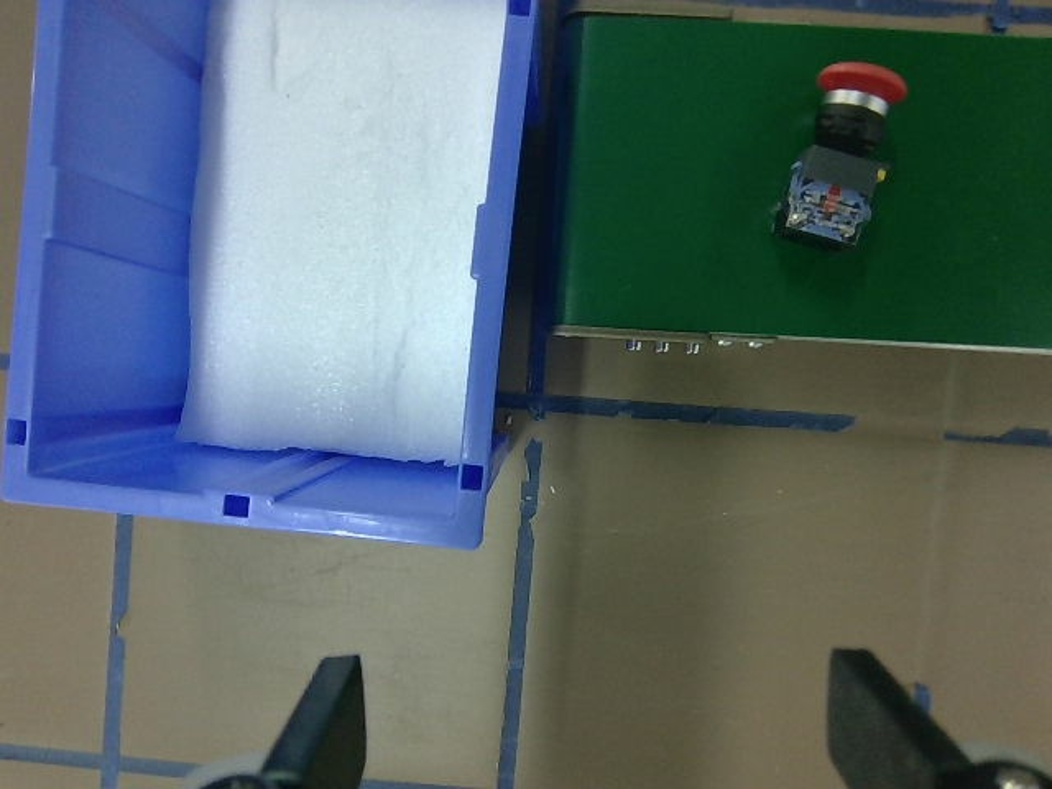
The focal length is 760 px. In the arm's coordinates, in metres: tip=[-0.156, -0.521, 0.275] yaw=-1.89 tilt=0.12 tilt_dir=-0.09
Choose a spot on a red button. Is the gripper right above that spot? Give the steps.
Red button: at (867, 78)
Where the gripper would land: (570, 496)
Error right in the picture ≈ 0.137 m
Error up in the picture ≈ 0.198 m
Picture right, in the arm's axes = (cos(yaw), sin(yaw)) = (cos(-1.89), sin(-1.89)) = (-0.314, -0.949)
Picture up, in the arm's axes = (-sin(yaw), cos(yaw)) = (0.949, -0.314)
Move = error right × picture right + error up × picture up = 0.137 × (-0.314, -0.949) + 0.198 × (0.949, -0.314) = (0.145, -0.192) m
Goal = tip + move = (-0.156, -0.521) + (0.145, -0.192) = (-0.011, -0.713) m
Length of the move = √(0.145² + (-0.192)²) = 0.241 m
Lined up (within 0.02 m)? 0.241 ≥ 0.02, so no
